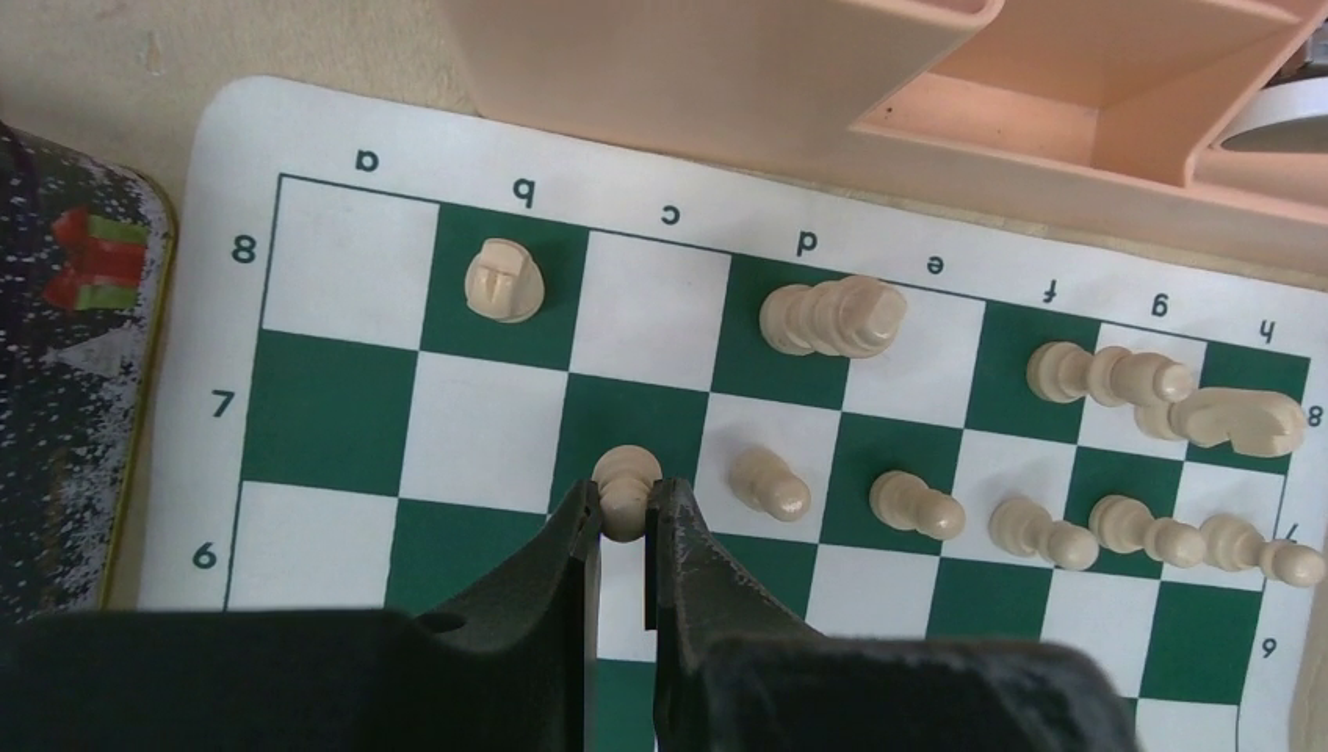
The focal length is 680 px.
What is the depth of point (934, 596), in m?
0.190
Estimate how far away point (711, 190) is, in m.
0.173
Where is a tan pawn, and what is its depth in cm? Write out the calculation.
Location: (910, 505)
Edges: (872, 486), (962, 530)
Span in pixels = sqrt((962 - 872)^2 + (530 - 486)^2) = 100 px
True span: about 2.7 cm
Depth = focal length * true span / span in pixels = 680 * 2.7 / 100 = 18.4 cm
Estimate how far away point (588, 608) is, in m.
0.079
